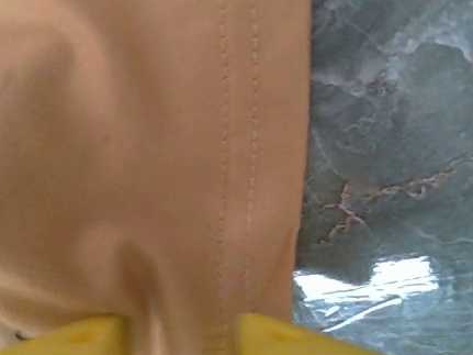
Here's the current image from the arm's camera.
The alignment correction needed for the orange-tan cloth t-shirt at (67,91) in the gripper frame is 1.0 inches left and 1.8 inches up.
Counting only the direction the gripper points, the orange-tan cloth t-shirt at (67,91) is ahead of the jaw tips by 1.0 inches.
